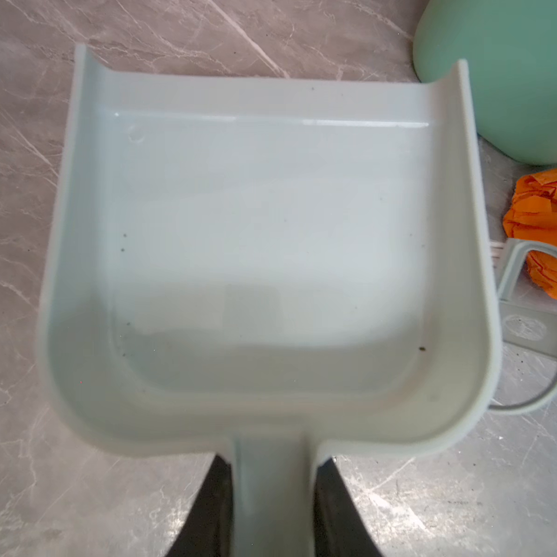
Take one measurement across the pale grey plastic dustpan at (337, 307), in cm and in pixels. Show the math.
Real size ≈ 12.1 cm
Edge pixels: (42, 295), (497, 315)
Size in pixels = √((497 - 42)² + (315 - 295)²) = 455 px
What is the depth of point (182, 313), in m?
0.106
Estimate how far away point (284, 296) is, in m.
0.109
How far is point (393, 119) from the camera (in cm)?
11.9
